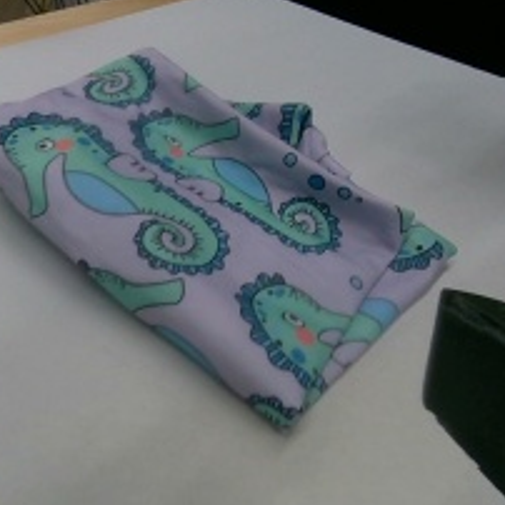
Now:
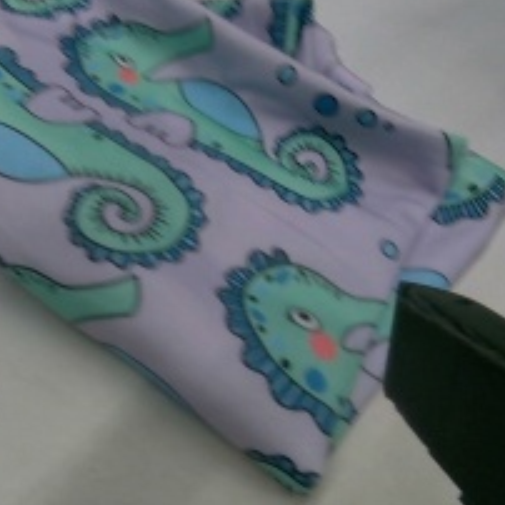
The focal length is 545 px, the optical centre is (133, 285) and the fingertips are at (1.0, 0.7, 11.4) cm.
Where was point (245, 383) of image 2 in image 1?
[252, 351]
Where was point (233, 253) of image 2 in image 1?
[247, 273]
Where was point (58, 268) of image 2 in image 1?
[128, 272]
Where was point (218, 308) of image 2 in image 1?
[235, 305]
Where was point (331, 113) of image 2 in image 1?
[320, 188]
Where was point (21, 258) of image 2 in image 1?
[101, 264]
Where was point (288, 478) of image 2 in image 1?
[277, 413]
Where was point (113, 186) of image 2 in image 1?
[168, 222]
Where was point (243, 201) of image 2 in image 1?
[255, 241]
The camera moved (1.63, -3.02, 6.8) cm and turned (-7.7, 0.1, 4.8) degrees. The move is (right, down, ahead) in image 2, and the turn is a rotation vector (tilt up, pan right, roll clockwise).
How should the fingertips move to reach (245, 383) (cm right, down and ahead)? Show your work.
Same point in image 1: (252, 351)
Lens distortion: small
Corrected for the turn = (252, 351) rotated by (7.7, -0.1, -4.8) degrees = (252, 267)
Parallax in y = 267 − 383 = -116 px
Pixels from centre = 267 − 285 = -18 px
Depth = (focal length × move down − pixels from centre × move ahead) / parallax = (545 × (-3.02) − (-18) × 6.8) / (-116) = (-1645.9 − (-122.4)) / (-116) = -1523.5 / (-116) = 13.1 cm
Right of the camera = (x − centre x) × depth / focal length = (245 − 133) × 13.1 / 545 = 2.7 cm
Down from the camera = (y − centre y) × depth / focal length = (383 − 285) × 13.1 / 545 = 2.4 cm
From the fingertips = (right, down, depth) − fingertips = (2.7, 2.4, 13.1) − (1.0, 0.7, 11.4) = (1.7, 1.7, 1.7) cm
If I closed now, would that point be between the fingertips? no
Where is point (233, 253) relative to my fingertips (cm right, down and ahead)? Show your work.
Same point in image 1: (247, 273)
Lens distortion: small
Corrected for the turn = (247, 273) rotated by (7.7, -0.1, -4.8) degrees = (243, 190)
Parallax in y = 190 − 253 = -63 px
Pixels from centre = 190 − 285 = -95 px
Depth = (focal length × move down − pixels from centre × move ahead) / parallax = (545 × (-3.02) − (-95) × 6.8) / (-63) = (-1645.9 − (-646)) / (-63) = -999.9 / (-63) = 15.9 cm
Right of the camera = (x − centre x) × depth / focal length = (233 − 133) × 15.9 / 545 = 2.9 cm
Down from the camera = (y − centre y) × depth / focal length = (253 − 285) × 15.9 / 545 = -0.9 cm
From the fingertips = (right, down, depth) − fingertips = (2.9, -0.9, 15.9) − (1.0, 0.7, 11.4) = (1.9, -1.6, 4.5) cm
If I closed now, would that point be between the fingertips? no
